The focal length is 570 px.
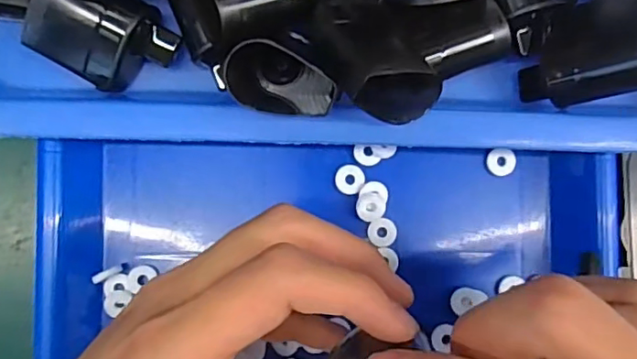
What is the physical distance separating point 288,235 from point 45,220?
0.396 feet

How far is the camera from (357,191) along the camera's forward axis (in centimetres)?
26.3

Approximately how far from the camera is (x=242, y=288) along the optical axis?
15.3 cm

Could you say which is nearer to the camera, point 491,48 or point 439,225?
point 491,48

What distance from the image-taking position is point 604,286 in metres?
0.177

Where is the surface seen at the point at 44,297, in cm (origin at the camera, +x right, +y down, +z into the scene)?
(-11.3, 4.9, 23.5)

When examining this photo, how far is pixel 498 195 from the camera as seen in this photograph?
0.887 feet

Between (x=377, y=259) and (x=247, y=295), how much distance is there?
0.050 meters

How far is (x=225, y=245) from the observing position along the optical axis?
0.177m

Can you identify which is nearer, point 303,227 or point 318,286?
point 318,286

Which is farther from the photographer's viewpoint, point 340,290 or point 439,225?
point 439,225

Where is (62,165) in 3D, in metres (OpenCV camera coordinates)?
(-0.109, -0.006, 0.242)

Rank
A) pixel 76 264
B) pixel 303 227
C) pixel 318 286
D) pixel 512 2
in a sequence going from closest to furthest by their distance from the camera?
pixel 318 286 → pixel 303 227 → pixel 512 2 → pixel 76 264

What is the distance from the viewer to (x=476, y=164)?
0.891ft

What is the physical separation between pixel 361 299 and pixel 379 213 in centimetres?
10.7

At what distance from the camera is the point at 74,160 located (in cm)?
24.8

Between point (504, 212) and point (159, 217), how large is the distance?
6.40 inches

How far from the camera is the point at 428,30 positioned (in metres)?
0.219

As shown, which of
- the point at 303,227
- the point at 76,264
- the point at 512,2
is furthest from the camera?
the point at 76,264

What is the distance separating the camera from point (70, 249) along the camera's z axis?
24.6 cm

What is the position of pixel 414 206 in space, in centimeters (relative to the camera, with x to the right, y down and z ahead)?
(4.6, 1.3, 27.4)

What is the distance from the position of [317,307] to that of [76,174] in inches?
5.72

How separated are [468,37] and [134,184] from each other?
0.528ft
